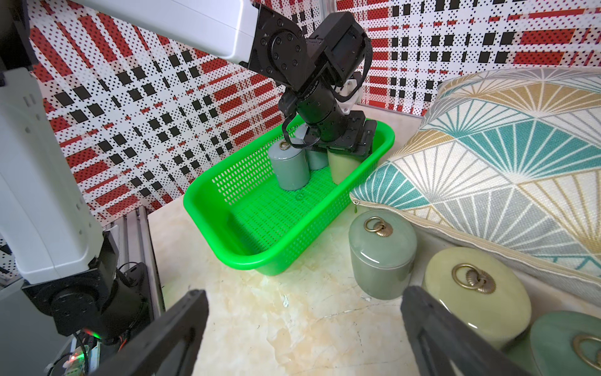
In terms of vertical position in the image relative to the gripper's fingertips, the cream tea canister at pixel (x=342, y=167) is further up.
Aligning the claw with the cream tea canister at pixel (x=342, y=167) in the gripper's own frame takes 0.081 meters right and 0.072 meters down.
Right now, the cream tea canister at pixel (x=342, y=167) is 0.347 meters from the gripper tips.
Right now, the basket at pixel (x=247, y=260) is 0.180 meters from the gripper tips.
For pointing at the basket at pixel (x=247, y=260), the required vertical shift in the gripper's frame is down.
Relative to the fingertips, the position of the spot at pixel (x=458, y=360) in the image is lower.
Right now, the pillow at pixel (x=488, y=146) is 0.268 meters from the gripper tips.
